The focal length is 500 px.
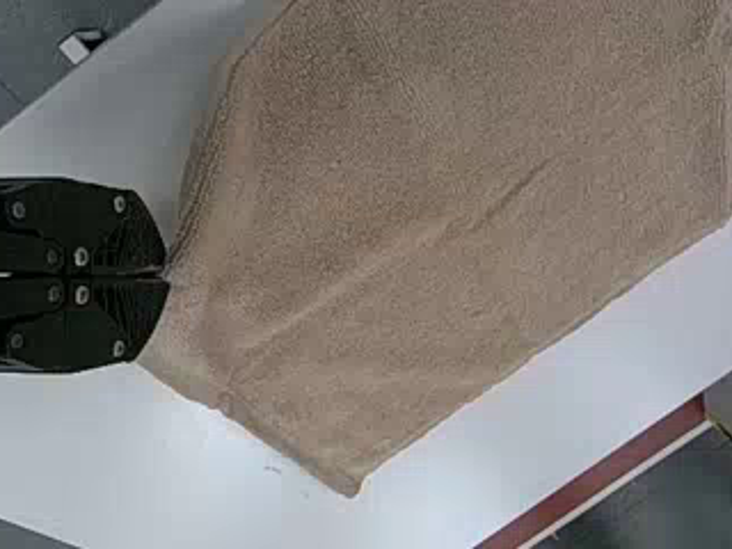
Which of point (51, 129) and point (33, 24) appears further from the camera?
point (33, 24)

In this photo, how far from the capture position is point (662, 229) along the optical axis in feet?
1.28

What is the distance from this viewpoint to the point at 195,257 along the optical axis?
10.17 inches

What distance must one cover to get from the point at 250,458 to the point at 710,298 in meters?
0.44

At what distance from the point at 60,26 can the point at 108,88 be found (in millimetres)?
843

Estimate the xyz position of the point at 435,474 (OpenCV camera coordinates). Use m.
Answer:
(0.064, 0.187, 0.468)

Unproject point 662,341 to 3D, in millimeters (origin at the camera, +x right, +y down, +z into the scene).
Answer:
(282, 65, 490)

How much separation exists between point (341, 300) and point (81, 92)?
0.593ft

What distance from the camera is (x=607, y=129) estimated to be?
0.32 m

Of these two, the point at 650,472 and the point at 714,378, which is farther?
the point at 650,472

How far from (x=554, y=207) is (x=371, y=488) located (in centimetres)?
28.3

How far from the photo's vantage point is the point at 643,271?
1.348 ft

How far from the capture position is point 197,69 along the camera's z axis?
220 mm

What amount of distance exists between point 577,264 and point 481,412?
15.4 cm

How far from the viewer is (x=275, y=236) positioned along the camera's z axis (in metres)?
0.27

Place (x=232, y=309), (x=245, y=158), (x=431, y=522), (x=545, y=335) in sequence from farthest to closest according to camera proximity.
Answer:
1. (x=431, y=522)
2. (x=545, y=335)
3. (x=232, y=309)
4. (x=245, y=158)

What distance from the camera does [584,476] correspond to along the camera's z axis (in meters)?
2.57

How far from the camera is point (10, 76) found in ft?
2.79

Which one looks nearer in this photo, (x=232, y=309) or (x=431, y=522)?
(x=232, y=309)

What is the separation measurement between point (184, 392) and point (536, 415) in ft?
1.08

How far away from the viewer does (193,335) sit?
0.28 m

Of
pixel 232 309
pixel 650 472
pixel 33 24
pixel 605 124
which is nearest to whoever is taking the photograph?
pixel 232 309

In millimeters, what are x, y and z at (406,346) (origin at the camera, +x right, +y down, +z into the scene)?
(28, 51, 356)
